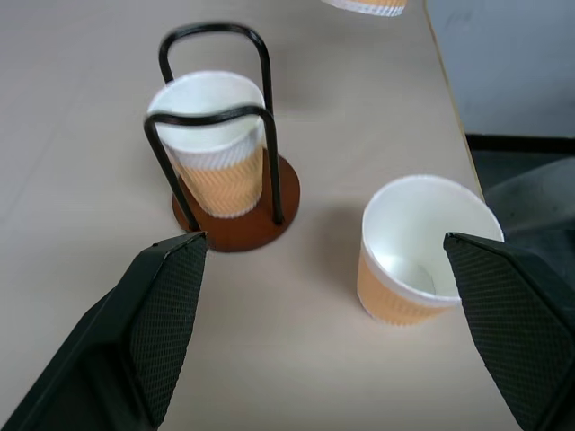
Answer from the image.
closer one? pixel (478, 263) / pixel (281, 215)
Reply in plain English.
=> Pixel (478, 263) is closest.
Depth difference? pixel (44, 105) vs. pixel (409, 171). Reply in plain English.
=> Around 5.6 cm, I think.
Depth of pixel (14, 217) from the viewer? Reply in plain English.
=> Depth: 29.2 cm.
camera to pixel (160, 318) longer than camera to pixel (90, 156)?
=> no
